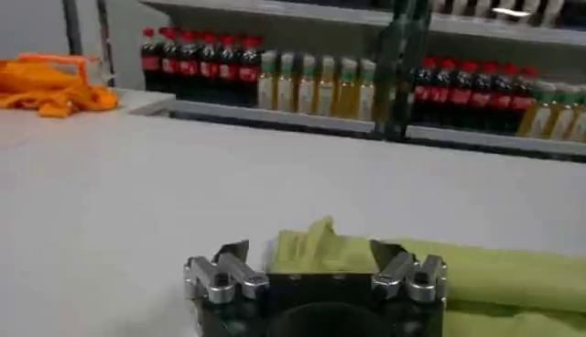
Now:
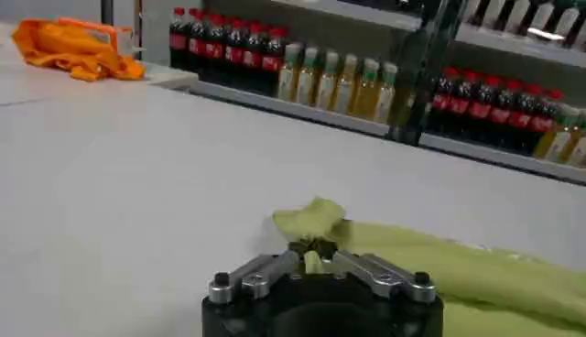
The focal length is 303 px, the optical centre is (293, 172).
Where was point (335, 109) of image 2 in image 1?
[318, 112]
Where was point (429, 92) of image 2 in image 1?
[410, 85]
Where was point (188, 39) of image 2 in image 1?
[160, 60]
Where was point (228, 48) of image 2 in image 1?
[203, 63]
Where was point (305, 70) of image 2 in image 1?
[283, 77]
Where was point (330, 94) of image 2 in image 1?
[311, 98]
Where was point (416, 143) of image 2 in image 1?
[402, 136]
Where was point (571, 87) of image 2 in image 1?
[545, 63]
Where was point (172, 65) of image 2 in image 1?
[147, 88]
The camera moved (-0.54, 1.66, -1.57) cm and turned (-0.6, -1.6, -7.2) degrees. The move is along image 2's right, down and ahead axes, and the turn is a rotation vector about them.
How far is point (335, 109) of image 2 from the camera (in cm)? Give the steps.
In image 1: (318, 112)
Lens distortion: small
With the camera's turn undone = (318, 112) rotated by (0.6, 1.6, 7.2) degrees = (334, 113)
Disparity in y = 113 - 109 = 4 px, too small to triangulate
Estimated depth: about 112.0 cm
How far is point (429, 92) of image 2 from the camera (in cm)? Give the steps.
In image 1: (410, 85)
Lens distortion: small
With the camera's turn undone = (410, 85) rotated by (0.6, 1.6, 7.2) degrees = (431, 97)
Disparity in y = 97 - 92 = 5 px, too small to triangulate
Estimated depth: about 96.2 cm
